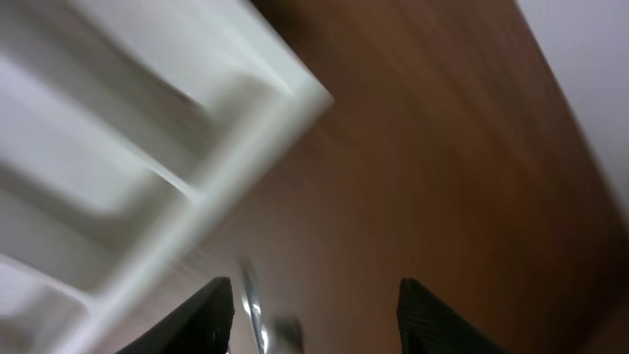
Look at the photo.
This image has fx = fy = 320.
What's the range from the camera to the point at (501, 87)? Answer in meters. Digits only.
0.349
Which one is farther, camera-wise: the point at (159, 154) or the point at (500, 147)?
point at (500, 147)
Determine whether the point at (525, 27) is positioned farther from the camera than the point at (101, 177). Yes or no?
yes
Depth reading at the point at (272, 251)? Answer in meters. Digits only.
0.304
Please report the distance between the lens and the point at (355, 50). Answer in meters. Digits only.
0.286
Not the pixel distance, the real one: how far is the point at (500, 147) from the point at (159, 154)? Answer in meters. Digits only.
0.360
